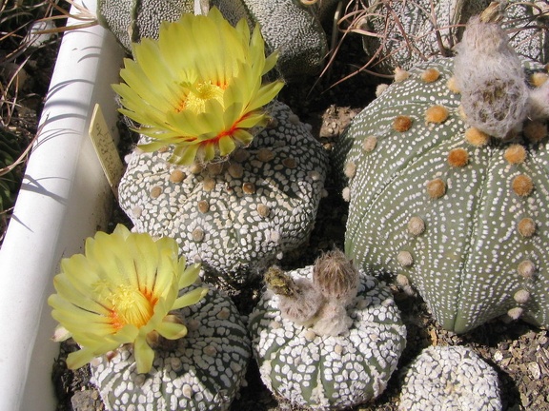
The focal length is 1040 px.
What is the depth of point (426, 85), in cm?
41.9
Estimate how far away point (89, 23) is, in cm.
52.3
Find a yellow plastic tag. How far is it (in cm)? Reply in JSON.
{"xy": [106, 149], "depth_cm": 47.7}
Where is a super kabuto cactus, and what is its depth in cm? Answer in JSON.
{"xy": [219, 153], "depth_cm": 41.2}
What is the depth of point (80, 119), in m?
0.491
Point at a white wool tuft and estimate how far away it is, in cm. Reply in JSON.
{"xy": [491, 80], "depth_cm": 37.6}
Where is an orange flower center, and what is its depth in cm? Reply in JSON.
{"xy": [131, 306], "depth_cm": 38.4}
